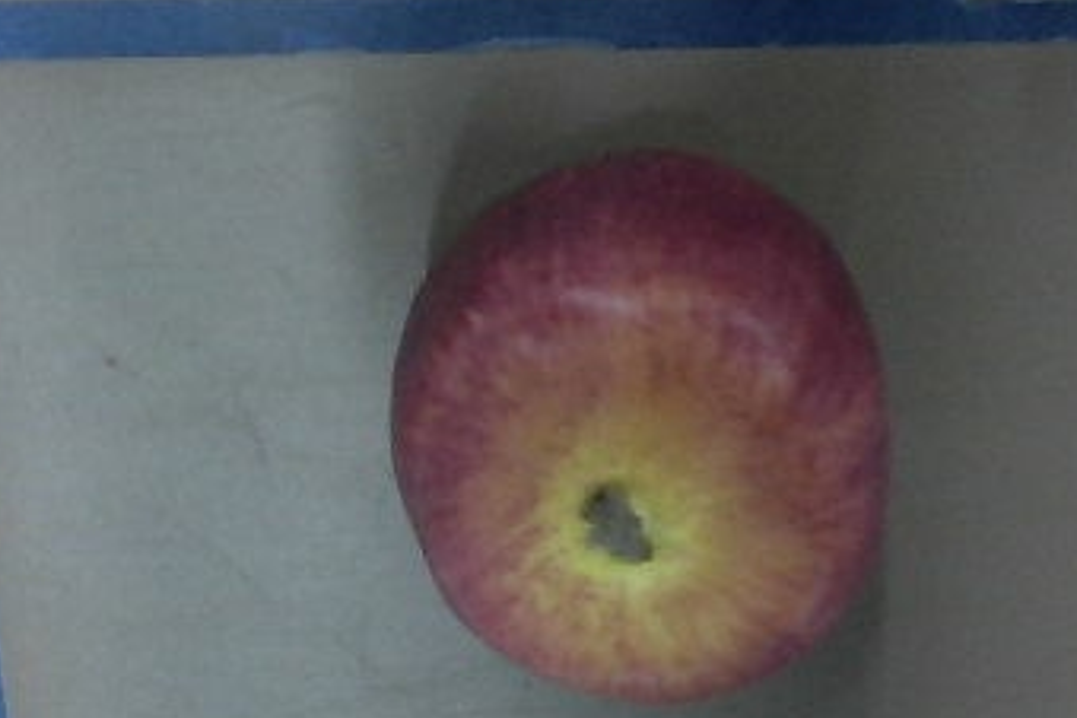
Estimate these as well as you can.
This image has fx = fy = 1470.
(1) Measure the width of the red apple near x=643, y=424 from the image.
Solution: It measures about 6.8 cm.
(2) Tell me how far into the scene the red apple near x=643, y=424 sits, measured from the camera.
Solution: Estimated at 19.5 cm.
